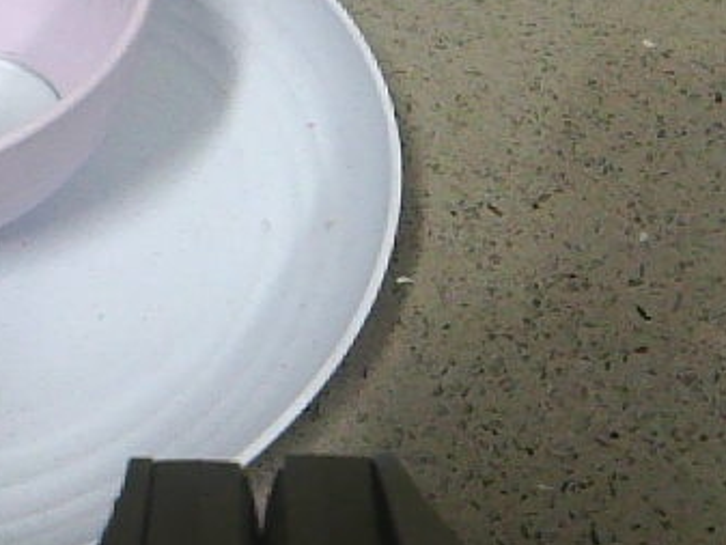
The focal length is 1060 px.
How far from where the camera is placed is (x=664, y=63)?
0.329 metres

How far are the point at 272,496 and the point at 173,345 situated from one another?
141 millimetres

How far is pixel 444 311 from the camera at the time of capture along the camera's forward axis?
266mm

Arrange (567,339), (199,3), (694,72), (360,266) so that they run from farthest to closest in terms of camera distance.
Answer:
(694,72) > (199,3) > (567,339) > (360,266)

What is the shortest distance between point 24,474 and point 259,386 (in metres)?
0.052

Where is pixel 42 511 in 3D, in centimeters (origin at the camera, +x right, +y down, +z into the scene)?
(-6.4, 4.8, 21.0)

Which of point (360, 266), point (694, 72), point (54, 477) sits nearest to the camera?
point (54, 477)

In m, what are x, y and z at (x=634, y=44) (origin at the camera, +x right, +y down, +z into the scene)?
(0.082, -0.069, 0.333)

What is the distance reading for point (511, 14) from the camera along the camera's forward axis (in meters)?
0.334

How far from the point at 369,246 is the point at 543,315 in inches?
2.12

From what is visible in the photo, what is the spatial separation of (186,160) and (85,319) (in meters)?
0.054

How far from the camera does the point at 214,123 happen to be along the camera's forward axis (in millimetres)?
283

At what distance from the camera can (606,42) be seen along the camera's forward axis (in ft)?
1.089

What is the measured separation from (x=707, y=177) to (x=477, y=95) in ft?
0.218

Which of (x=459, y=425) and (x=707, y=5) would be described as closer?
(x=459, y=425)

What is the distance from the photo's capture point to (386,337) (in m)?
0.259

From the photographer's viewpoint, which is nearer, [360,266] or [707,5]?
[360,266]

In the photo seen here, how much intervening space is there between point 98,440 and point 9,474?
0.064 ft

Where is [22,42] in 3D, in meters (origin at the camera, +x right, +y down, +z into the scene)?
(-0.093, -0.063, 0.284)

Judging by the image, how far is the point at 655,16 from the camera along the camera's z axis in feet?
1.123

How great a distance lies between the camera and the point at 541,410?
0.834 ft

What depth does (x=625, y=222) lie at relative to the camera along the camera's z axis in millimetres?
291
